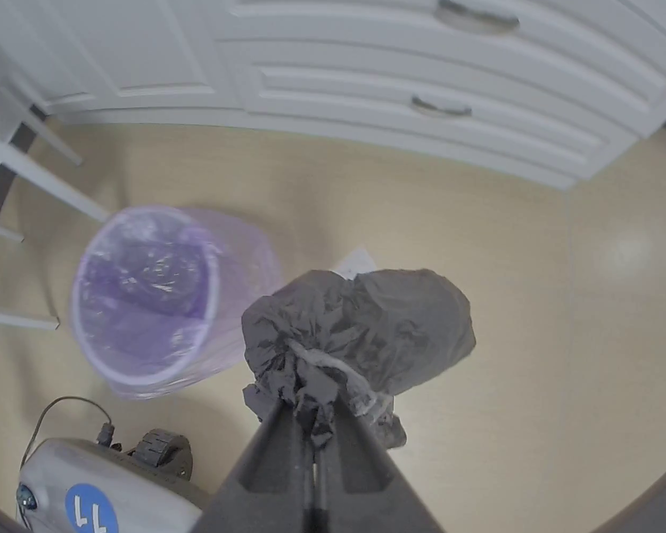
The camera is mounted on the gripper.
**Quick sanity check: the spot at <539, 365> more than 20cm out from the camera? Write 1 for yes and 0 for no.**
1

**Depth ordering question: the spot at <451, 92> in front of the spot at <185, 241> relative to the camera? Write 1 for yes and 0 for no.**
0

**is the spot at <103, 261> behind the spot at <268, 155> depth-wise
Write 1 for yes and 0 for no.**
0

